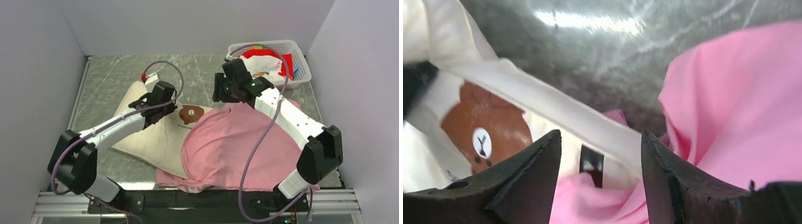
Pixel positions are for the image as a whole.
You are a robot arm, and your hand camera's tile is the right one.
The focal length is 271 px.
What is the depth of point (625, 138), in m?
0.213
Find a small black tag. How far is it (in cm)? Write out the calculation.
Pixel: (591, 163)
Edges: (579, 165), (603, 166)
Size in the image = √((603 − 579)² + (166 − 165)²) = 24 px
Physical size ≈ 1.8 cm
Distance = focal length × physical size ÷ size in the image = 271 × 1.8 ÷ 24 = 20.3 cm
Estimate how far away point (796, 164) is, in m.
0.232
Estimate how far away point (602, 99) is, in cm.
32.6
